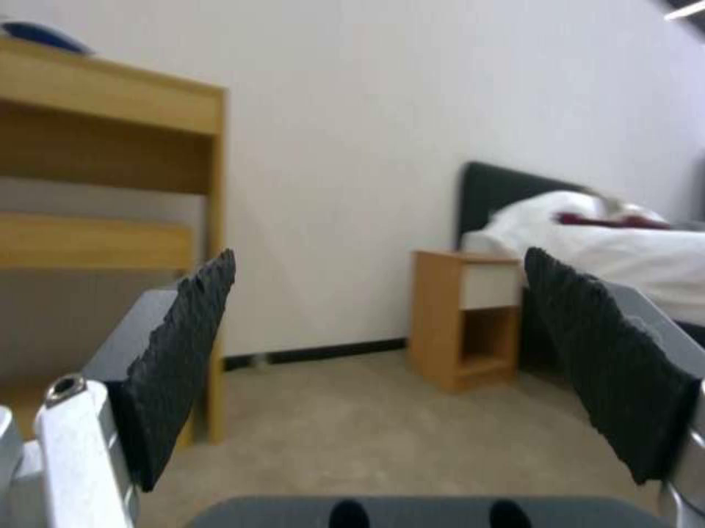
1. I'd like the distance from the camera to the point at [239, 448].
The camera is 104.8 centimeters from the point at [239, 448].
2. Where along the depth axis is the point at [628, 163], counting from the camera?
Roughly 282.8 centimeters.
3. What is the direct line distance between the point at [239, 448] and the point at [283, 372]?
Just about 54.6 centimeters.
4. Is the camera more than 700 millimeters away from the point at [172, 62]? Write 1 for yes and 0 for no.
1
